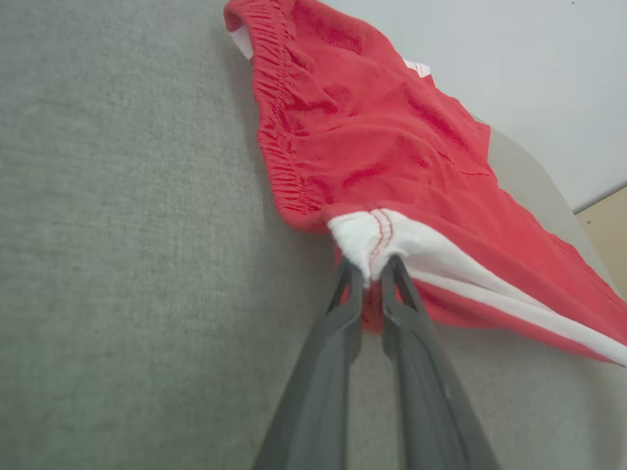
**Range to pixel (x=482, y=50)?**
I'd estimate 56.4 cm.

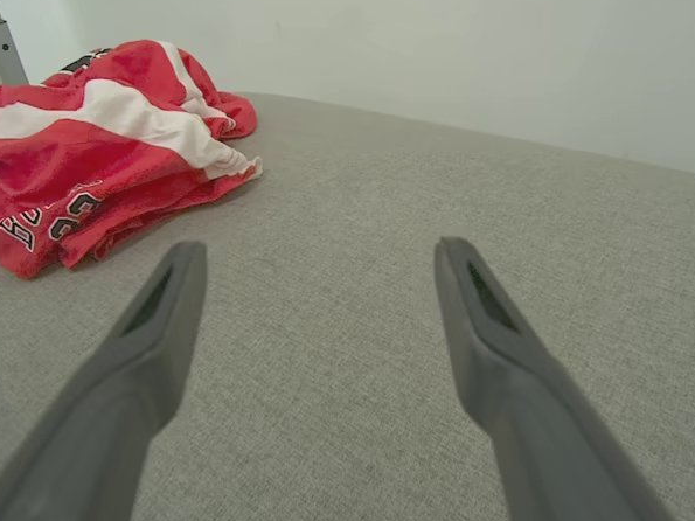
**Range to pixel (x=143, y=389)?**
I'd estimate 8.3 cm.

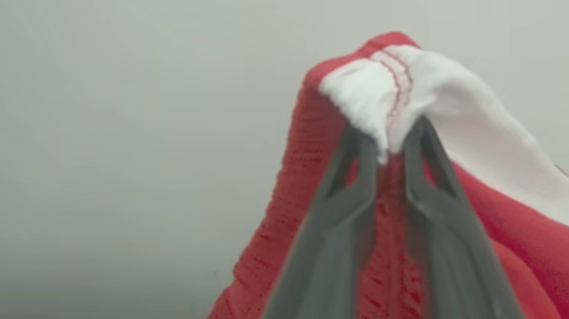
**Range to pixel (x=121, y=278)?**
I'd estimate 51.7 cm.

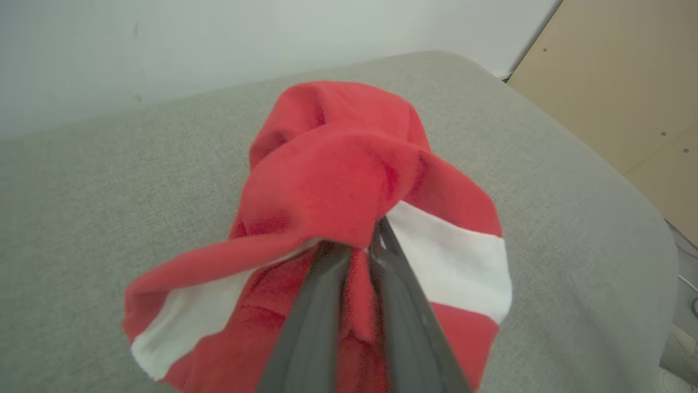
**Range to pixel (x=312, y=43)?**
I'd estimate 47.3 cm.

